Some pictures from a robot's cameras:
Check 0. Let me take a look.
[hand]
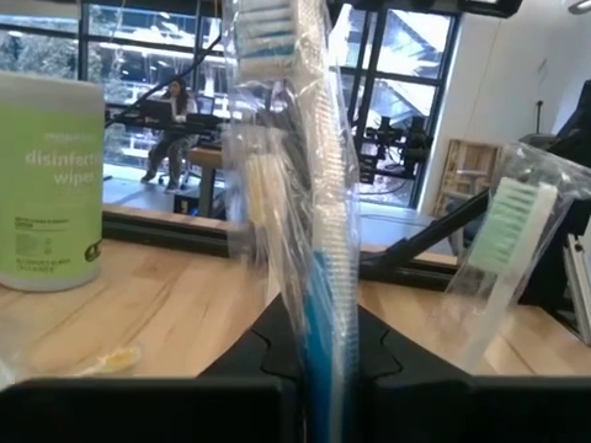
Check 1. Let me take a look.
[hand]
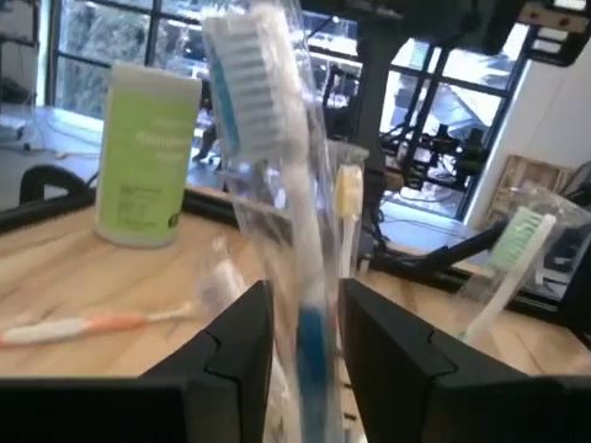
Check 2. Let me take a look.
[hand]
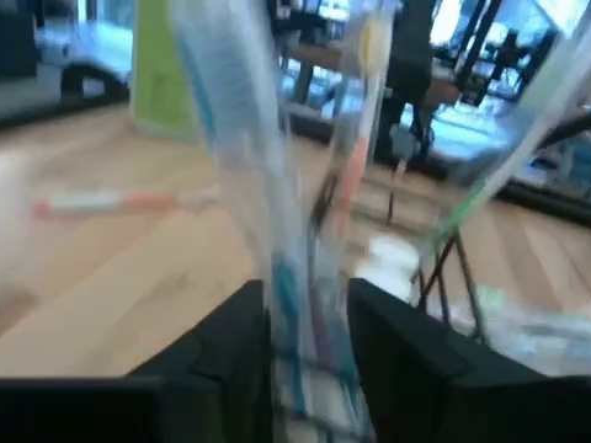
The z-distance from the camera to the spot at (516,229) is 51cm.
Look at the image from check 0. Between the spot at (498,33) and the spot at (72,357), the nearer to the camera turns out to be the spot at (72,357).
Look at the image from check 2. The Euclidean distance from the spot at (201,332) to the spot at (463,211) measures 16cm.
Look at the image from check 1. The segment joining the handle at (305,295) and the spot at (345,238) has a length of 14cm.
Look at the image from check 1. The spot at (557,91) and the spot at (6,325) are 462cm apart.
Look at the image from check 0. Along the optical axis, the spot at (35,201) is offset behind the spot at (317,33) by 30cm.
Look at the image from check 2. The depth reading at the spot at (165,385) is 3cm.
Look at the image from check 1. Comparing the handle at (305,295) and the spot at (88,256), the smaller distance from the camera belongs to the handle at (305,295).
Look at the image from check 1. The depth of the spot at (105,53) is 456cm.
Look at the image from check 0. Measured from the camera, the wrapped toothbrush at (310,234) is 7cm away.
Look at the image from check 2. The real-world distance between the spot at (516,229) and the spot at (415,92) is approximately 23cm.
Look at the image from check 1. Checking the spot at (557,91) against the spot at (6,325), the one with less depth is the spot at (6,325).
